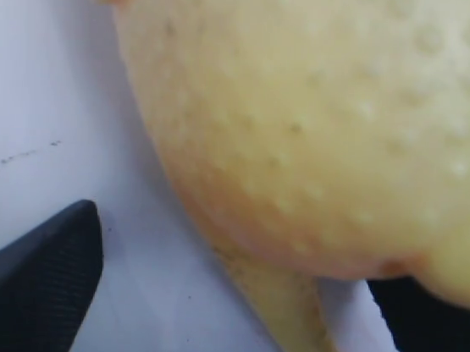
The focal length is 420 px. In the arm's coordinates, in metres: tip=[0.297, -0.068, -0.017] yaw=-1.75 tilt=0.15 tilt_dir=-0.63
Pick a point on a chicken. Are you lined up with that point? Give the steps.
Chicken: at (320, 105)
Spot straight below the gripper: (230, 247)
Gap right in the image: about 0.008 m
Gap up in the image: about 0.049 m
Image right, in the arm's axes = (cos(yaw), sin(yaw)) = (cos(-1.75), sin(-1.75)) = (-0.178, -0.984)
Image up, in the arm's axes = (-sin(yaw), cos(yaw)) = (0.984, -0.178)
Move = gap right * image right + gap up * image up = 0.008 * (-0.178, -0.984) + 0.049 * (0.984, -0.178) = (0.047, -0.017) m
Goal = tip + move = (0.297, -0.068) + (0.047, -0.017) = (0.344, -0.085) m
Distance to move = sqrt(0.047^2 + (-0.017)^2) = 0.050 m
Lined up (within 0.02 m)? 0.050 >= 0.02, so no
